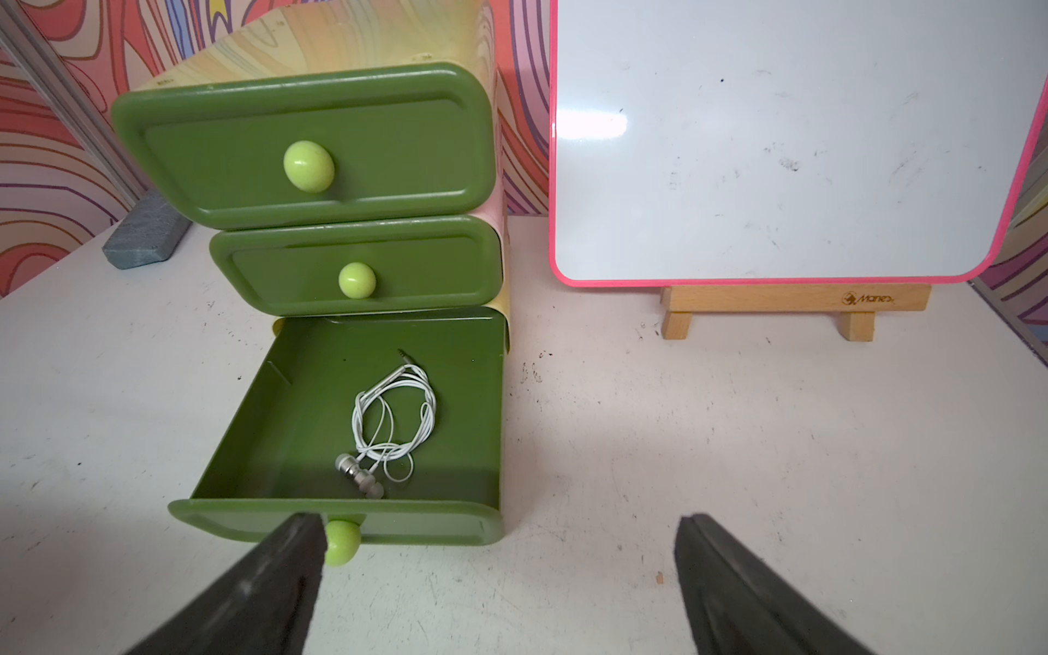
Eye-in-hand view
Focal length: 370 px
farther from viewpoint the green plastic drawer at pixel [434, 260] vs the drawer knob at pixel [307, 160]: the green plastic drawer
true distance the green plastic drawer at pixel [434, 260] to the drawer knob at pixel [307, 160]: 94 mm
